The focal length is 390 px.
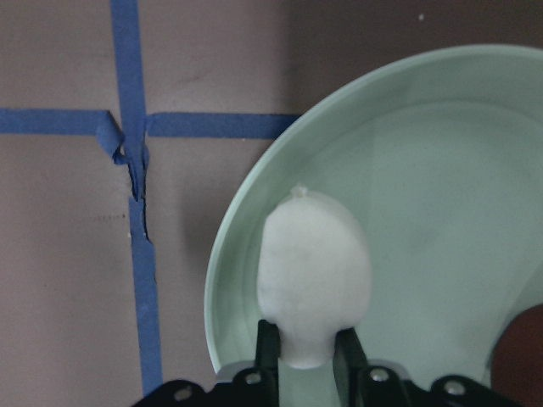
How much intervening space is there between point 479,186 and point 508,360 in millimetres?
83

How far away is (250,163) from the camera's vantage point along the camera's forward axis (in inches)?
6.46

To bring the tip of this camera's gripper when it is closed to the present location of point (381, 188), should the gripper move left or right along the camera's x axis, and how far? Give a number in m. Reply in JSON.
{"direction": "right", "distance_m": 0.033}

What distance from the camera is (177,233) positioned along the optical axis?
171 millimetres

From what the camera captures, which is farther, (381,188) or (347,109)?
(381,188)

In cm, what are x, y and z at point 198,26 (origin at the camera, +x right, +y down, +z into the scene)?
(-2.8, -6.7, 14.8)

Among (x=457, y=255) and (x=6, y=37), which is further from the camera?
(x=457, y=255)

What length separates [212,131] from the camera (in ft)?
0.522

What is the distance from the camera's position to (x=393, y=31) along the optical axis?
0.152m

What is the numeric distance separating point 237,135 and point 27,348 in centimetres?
14.2

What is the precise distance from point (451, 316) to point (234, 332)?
4.04 inches

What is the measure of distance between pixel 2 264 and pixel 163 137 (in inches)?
3.62

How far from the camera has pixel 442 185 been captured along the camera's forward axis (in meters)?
0.167

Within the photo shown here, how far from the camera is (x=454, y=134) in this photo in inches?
6.26

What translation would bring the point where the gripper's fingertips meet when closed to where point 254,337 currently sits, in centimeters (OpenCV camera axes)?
(-2.1, 0.1, 1.3)

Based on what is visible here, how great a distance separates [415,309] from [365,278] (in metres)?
0.053

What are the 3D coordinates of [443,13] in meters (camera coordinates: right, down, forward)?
(0.065, -0.074, 0.151)

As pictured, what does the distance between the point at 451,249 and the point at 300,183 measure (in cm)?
7.7

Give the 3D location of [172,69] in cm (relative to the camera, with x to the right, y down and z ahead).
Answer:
(-3.9, -5.2, 15.2)

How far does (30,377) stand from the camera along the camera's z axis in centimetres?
19.0

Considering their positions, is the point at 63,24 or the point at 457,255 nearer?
the point at 63,24

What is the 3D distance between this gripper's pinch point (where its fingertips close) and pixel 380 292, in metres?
0.045

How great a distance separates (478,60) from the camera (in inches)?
5.37

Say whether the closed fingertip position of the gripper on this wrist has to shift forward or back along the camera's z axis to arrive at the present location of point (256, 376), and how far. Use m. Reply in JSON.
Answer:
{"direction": "back", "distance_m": 0.048}

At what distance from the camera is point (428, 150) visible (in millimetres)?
161
